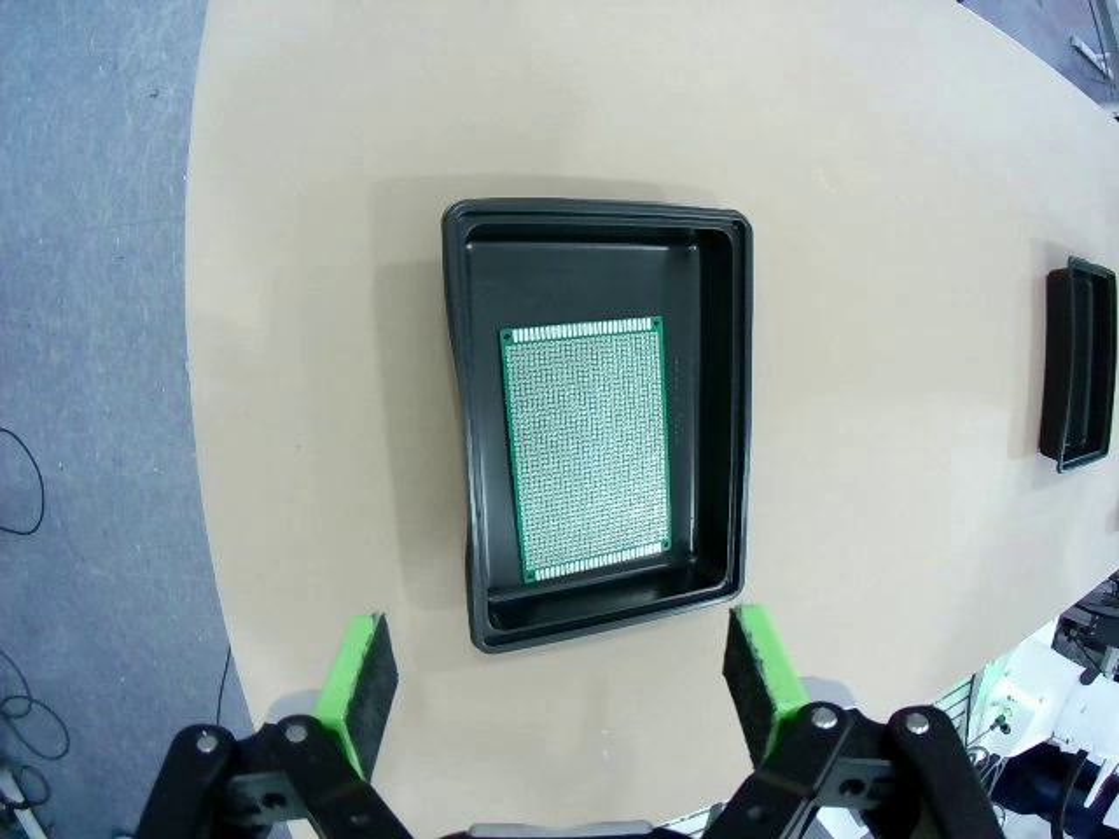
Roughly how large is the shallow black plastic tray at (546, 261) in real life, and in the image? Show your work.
Real size ≈ 18.8 cm
Edges: (597, 201), (597, 630)
Size in the image = 630 − 201 = 429 px
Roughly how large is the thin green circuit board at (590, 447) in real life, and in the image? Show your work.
Real size ≈ 11.8 cm
Edges: (580, 324), (600, 566)
Size in the image = √((600 − 580)² + (566 − 324)²) = 243 px
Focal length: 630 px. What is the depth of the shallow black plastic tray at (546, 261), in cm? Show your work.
Distance = focal length × real size ÷ size in the image = 630 × 18.8 ÷ 429 = 27.6 cm
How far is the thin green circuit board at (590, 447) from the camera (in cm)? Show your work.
Distance = focal length × real size ÷ size in the image = 630 × 11.8 ÷ 243 = 30.6 cm
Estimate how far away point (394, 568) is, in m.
0.273
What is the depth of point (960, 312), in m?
0.384
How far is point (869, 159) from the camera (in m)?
0.334
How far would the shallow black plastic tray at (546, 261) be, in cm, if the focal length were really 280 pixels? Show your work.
Distance = focal length × real size ÷ size in the image = 280 × 18.8 ÷ 429 = 12.3 cm
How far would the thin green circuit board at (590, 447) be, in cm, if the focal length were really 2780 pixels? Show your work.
Distance = focal length × real size ÷ size in the image = 2780 × 11.8 ÷ 243 = 135.0 cm
